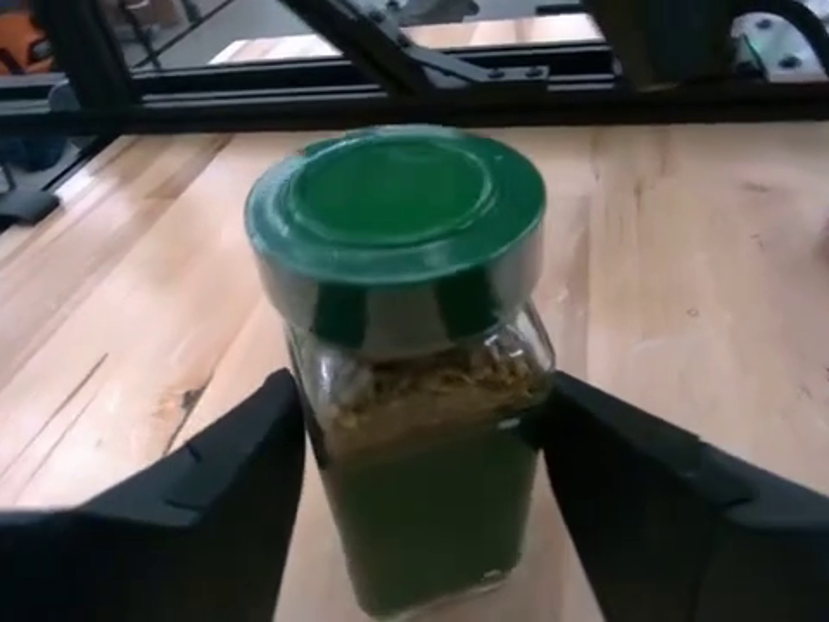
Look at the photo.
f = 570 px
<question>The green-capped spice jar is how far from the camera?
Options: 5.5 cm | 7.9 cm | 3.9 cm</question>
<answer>7.9 cm</answer>
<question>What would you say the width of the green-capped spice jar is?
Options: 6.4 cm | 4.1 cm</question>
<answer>4.1 cm</answer>
